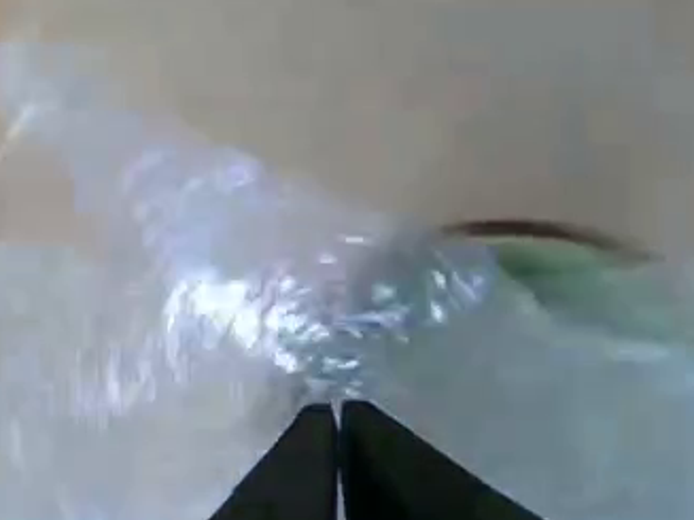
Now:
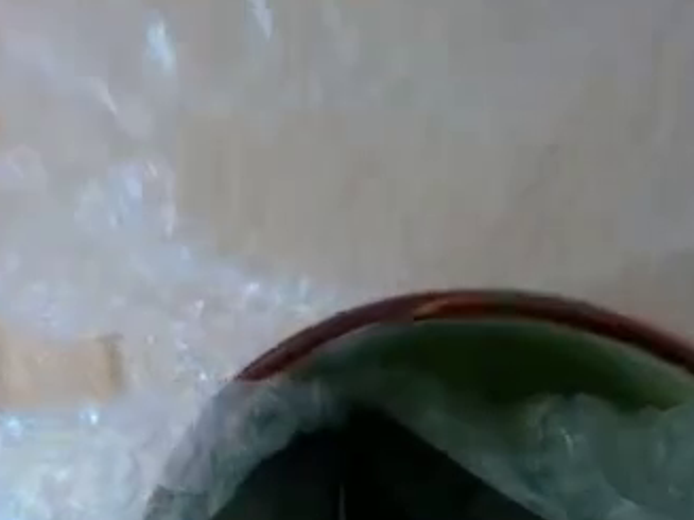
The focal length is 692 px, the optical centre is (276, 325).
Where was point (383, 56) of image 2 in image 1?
[317, 39]
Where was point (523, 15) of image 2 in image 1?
[424, 7]
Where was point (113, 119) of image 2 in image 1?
[86, 94]
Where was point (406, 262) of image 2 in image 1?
[347, 203]
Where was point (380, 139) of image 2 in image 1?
[320, 106]
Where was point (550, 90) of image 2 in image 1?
[448, 65]
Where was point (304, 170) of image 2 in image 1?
[259, 133]
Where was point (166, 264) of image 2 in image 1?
[146, 216]
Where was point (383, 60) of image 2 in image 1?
[317, 42]
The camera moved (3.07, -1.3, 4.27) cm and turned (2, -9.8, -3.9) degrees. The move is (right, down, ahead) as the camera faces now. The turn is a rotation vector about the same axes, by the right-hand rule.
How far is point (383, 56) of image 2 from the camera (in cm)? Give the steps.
In image 1: (317, 39)
Lens distortion: small
Without the rotation = (317, 39) rotated by (-2, 9.8, 3.9) degrees = (456, 67)
Shift in x = 456 - 383 = 73 px
Pixels from centre = 456 - 276 = 180 px
Depth = (focal length × move right - pixels from centre × move ahead) / shift = (692 × 3.07 - 180 × 4.27) / 73 = (2124.44 - 768.6) / 73 = 1355.84 / 73 = 18.6 cm
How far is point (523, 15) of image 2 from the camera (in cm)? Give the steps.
In image 1: (424, 7)
Lens distortion: small
Without the rotation = (424, 7) rotated by (-2, 9.8, 3.9) degrees = (572, 34)
Shift in x = 572 - 523 = 49 px
Pixels from centre = 572 - 276 = 296 px
Depth = (focal length × move right - pixels from centre × move ahead) / shift = (692 × 3.07 - 296 × 4.27) / 49 = (2124.44 - 1263.92) / 49 = 860.52 / 49 = 17.6 cm
